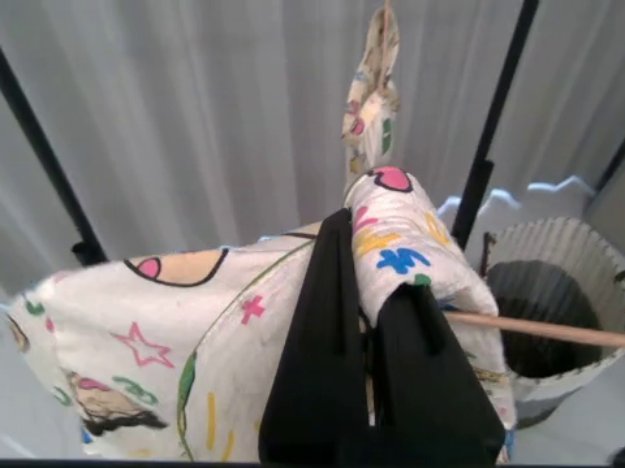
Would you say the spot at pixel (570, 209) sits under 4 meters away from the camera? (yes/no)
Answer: Yes
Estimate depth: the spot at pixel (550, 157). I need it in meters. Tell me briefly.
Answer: 1.78 meters or so.
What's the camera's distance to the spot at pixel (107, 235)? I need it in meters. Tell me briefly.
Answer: 1.43 meters from the camera.
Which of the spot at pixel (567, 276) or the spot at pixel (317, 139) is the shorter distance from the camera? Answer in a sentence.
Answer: The spot at pixel (567, 276) is closer.
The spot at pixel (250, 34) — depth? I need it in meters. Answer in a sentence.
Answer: It's about 1.11 meters away.
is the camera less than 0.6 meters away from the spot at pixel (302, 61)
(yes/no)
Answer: No
